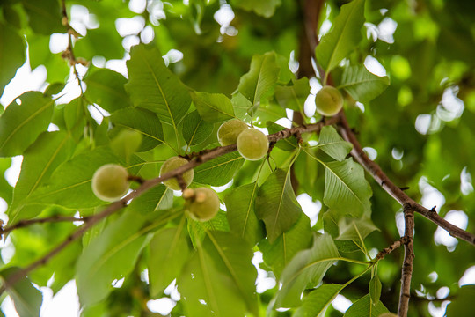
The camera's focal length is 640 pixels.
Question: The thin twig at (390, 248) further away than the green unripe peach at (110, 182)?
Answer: Yes.

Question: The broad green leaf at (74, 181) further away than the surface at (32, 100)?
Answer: No.

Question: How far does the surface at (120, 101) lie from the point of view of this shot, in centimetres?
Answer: About 51.6cm.

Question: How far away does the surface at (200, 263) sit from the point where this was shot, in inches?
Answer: About 15.0in.

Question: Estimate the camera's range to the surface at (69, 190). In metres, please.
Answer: I'd say 0.422m.

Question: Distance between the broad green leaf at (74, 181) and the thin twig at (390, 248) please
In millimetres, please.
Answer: Looks like 211mm.

